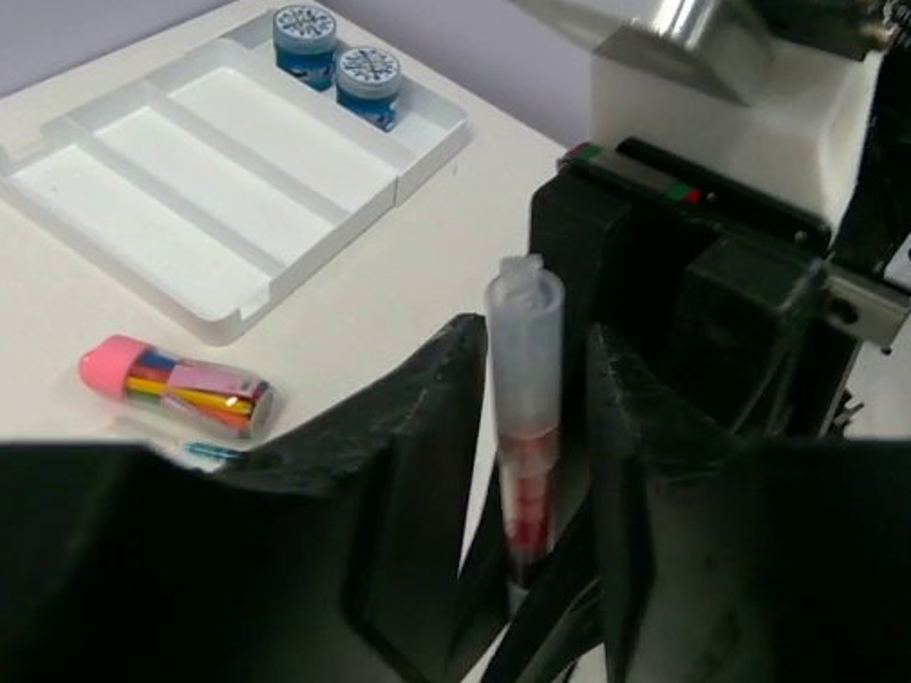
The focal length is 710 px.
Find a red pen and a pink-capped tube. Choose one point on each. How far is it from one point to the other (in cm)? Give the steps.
Red pen: at (530, 421), depth ≈ 12.3 cm
Pink-capped tube: at (172, 378), depth ≈ 49.1 cm
Difference in the image plane ≈ 27.1 cm
Depth difference = 49.1 − 12.3 = 36.8 cm
Total distance = √(difference in the image plane² + depth difference²) = √(27.1² + 36.8²) = 45.7 cm
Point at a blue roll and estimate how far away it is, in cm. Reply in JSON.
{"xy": [306, 33], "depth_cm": 73.0}
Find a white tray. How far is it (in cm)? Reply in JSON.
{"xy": [89, 205], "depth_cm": 60.7}
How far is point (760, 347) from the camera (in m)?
0.13
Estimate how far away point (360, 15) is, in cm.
92.8
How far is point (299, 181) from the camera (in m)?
0.67
